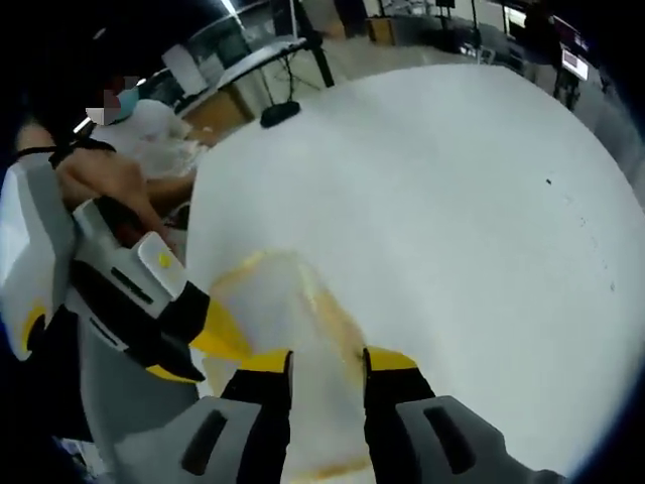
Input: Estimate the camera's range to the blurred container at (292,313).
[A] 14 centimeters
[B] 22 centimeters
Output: B
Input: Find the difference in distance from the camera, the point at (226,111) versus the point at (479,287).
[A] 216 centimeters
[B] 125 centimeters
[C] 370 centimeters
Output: B
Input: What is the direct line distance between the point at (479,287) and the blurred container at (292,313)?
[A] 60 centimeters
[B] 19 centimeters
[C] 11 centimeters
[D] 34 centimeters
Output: B
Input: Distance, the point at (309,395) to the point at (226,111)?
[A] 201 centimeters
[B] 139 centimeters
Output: A
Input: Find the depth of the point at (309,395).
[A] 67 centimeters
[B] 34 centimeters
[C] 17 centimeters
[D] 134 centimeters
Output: C
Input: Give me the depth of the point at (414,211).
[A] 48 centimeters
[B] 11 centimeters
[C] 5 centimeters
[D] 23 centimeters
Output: D
